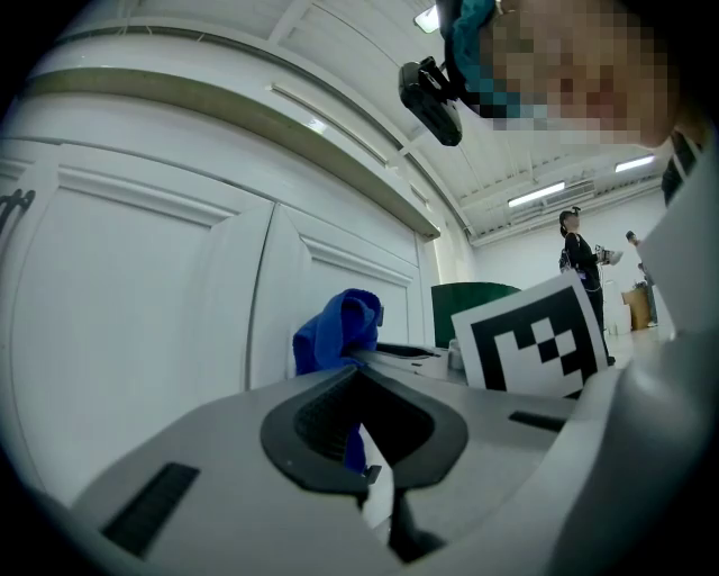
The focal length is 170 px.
- Need depth of pixel 320,143 from the camera.
A: 282 millimeters
B: 80 millimeters
C: 185 millimeters
D: 122 millimeters
- C
- Is pixel 324,362 further away from the camera than pixel 439,276?
A: No
B: Yes
- A
- Quick check: how far is pixel 487,390 from pixel 487,177?
A: 1947 millimeters
B: 3677 millimeters
- B
- distance pixel 345,215 and pixel 264,213
A: 553 millimeters
B: 115 millimeters
C: 252 millimeters
D: 1213 millimeters
- B
